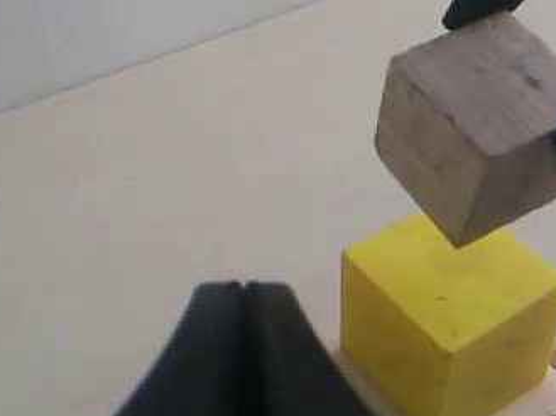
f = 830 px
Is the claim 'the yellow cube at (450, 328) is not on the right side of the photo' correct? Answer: no
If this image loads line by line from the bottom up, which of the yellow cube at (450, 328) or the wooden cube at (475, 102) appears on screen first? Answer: the yellow cube
